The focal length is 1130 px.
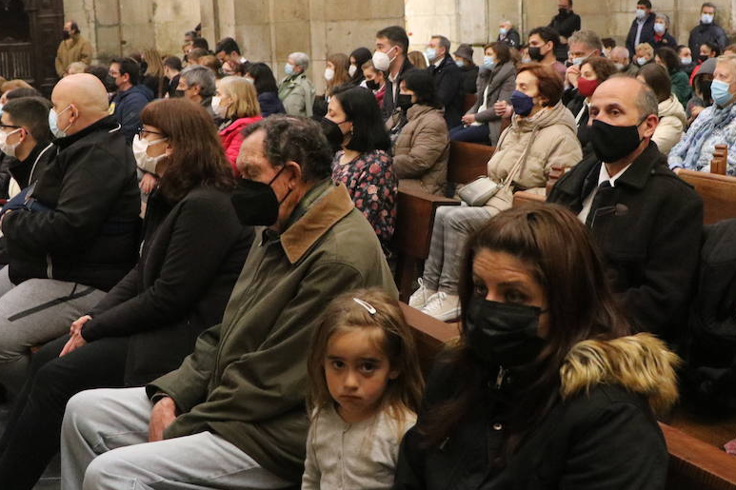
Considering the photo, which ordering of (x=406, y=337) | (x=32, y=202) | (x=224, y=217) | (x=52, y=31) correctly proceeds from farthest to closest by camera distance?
1. (x=52, y=31)
2. (x=32, y=202)
3. (x=224, y=217)
4. (x=406, y=337)

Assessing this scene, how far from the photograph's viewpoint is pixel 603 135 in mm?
3569

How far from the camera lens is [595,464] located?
2033 mm

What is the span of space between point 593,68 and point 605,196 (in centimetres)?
296

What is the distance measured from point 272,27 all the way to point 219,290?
7785 millimetres

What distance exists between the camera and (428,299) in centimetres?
541

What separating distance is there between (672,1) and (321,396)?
49.1 feet

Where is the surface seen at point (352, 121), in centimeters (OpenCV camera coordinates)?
(-7, -59, 540)

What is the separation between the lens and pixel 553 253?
215 centimetres

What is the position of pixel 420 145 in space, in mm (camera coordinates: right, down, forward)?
(297, -566, 6382)

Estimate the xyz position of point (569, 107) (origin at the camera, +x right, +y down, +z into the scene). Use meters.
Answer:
(1.28, -0.88, 7.13)

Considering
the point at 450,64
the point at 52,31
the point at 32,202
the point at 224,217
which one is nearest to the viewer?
the point at 224,217

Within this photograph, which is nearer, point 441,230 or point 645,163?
point 645,163

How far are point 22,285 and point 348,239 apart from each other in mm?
1991

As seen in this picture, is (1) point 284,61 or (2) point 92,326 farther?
(1) point 284,61

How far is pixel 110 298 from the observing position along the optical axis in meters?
4.27

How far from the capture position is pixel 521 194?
451cm

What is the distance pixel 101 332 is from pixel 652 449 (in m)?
2.42

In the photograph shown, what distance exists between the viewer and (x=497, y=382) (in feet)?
7.32

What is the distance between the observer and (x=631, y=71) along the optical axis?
698 centimetres

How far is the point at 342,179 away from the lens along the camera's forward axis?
5.31 meters

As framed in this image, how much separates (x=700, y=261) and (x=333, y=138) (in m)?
2.51

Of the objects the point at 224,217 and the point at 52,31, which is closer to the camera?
the point at 224,217
